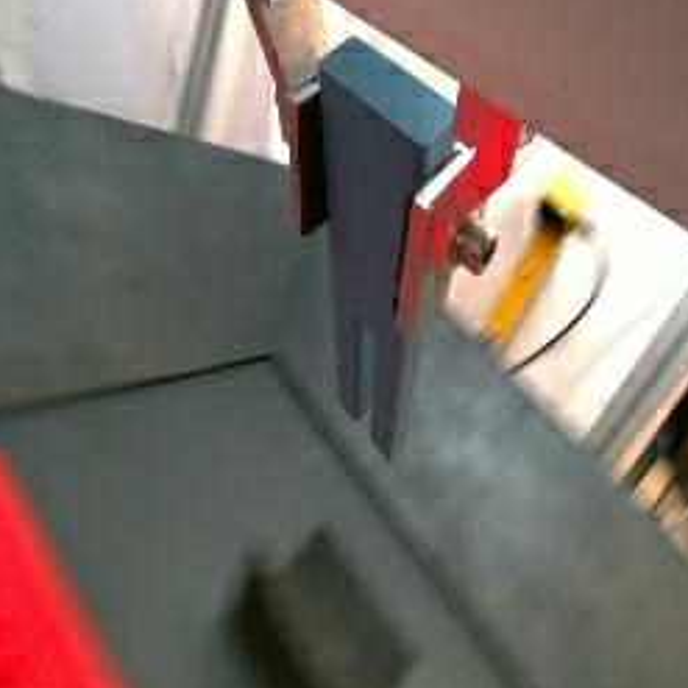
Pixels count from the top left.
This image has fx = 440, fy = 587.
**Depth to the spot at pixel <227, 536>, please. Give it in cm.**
38.9

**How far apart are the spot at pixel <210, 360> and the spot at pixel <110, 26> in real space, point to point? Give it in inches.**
25.9

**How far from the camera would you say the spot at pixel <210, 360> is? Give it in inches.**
20.4

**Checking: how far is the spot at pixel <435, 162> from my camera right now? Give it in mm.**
114

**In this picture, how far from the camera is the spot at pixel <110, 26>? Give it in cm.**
84.6

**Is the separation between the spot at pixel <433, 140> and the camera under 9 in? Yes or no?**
Yes

